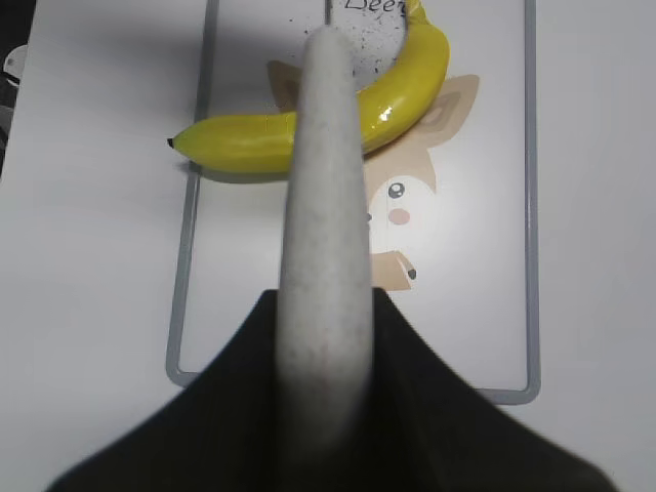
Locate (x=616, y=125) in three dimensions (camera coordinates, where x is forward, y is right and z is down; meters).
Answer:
(0.332, 0.188, -0.067)

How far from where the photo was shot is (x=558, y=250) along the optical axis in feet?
1.05

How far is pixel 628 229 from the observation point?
0.32 metres

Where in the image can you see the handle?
(323,154)

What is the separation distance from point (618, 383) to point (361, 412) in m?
0.28

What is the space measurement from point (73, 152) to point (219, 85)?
0.343 ft

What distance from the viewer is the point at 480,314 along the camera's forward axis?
1.020 ft

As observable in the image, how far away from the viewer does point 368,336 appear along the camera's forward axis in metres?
0.10

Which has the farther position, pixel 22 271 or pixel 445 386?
pixel 22 271

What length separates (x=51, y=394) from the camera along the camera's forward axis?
1.002 feet

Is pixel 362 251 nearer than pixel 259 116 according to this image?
Yes

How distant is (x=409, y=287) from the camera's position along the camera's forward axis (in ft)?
1.03

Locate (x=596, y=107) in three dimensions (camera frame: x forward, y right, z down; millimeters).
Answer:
(334, 175, -79)

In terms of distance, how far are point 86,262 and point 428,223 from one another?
0.713ft

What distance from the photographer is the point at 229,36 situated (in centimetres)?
34.2

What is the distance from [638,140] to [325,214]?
309mm

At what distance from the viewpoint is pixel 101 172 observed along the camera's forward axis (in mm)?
328
